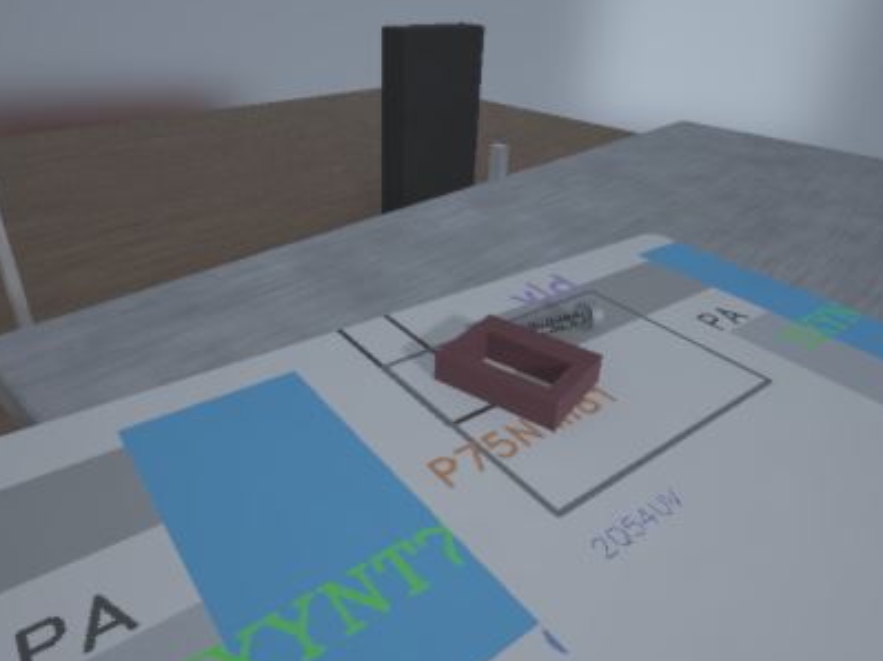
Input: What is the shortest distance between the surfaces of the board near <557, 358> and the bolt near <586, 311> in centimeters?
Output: 0.5
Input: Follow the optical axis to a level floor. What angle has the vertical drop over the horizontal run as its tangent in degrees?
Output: 30
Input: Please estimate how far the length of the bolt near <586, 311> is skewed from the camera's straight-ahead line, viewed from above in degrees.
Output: 59
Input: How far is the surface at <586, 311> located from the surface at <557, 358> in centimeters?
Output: 6.6
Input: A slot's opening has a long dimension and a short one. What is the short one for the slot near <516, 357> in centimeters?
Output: 2.7
